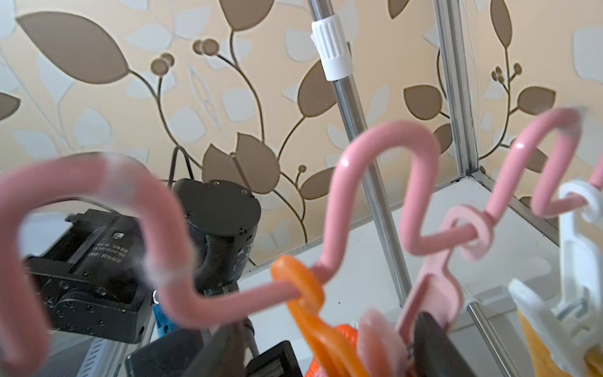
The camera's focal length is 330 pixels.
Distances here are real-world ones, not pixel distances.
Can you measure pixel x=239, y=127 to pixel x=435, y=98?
approximately 40.3 centimeters
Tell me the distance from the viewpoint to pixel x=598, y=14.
approximately 31.2 centimeters
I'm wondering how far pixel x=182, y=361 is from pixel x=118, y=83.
approximately 54.2 centimeters
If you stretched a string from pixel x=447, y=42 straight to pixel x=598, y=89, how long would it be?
approximately 28.2 centimeters
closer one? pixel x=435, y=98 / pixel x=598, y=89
pixel x=598, y=89
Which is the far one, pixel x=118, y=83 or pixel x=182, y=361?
pixel x=118, y=83
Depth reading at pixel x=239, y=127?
approximately 63.2 centimeters
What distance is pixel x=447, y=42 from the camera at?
approximately 57.4 centimeters
